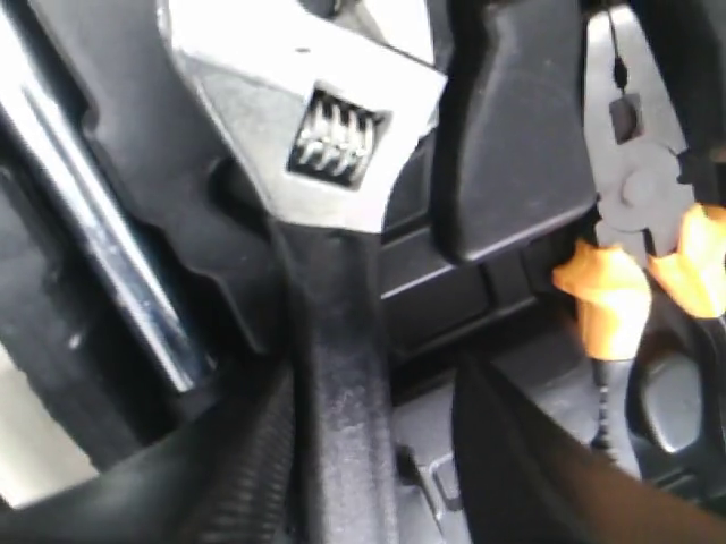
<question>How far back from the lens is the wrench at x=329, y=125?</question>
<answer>0.09 m</answer>
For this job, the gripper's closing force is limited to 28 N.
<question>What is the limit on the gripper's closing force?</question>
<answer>28 N</answer>
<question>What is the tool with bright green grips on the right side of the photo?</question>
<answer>The tool on the right is a pair of pliers, and its bright grips are orange, not green.</answer>
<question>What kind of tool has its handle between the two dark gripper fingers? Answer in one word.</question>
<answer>Wrench</answer>
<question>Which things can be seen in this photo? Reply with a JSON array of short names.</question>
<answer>["adjustable wrench", "pliers", "shiny metal rod", "black molded tray"]</answer>
